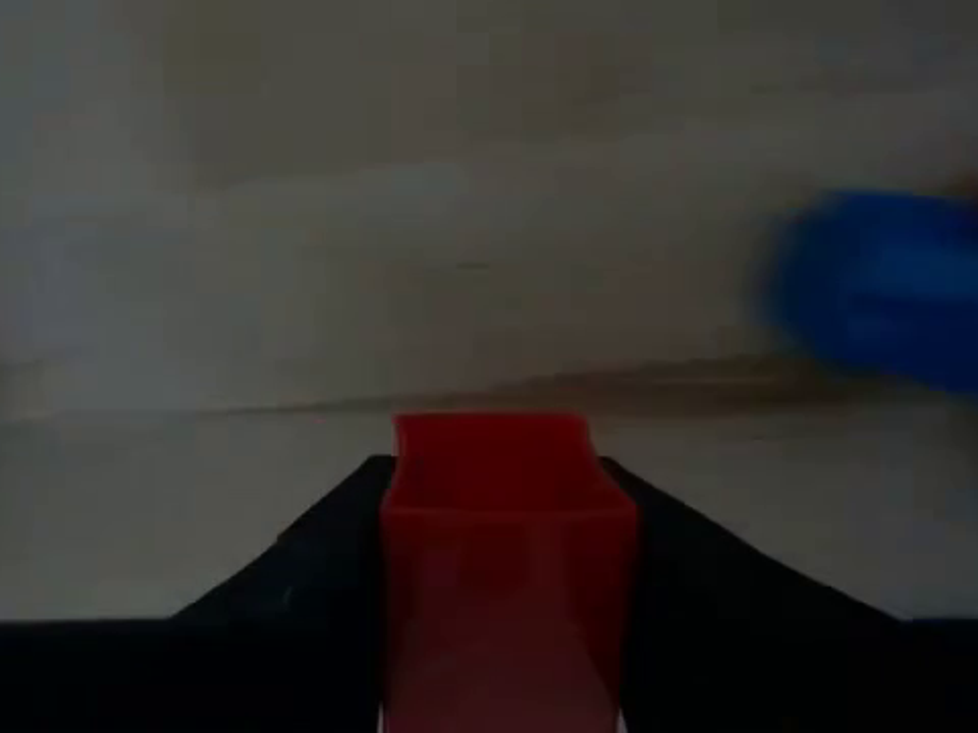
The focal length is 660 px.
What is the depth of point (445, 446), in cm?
9.9
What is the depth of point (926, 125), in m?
0.11
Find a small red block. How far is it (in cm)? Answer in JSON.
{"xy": [510, 534], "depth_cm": 7.7}
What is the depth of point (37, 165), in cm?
14.2
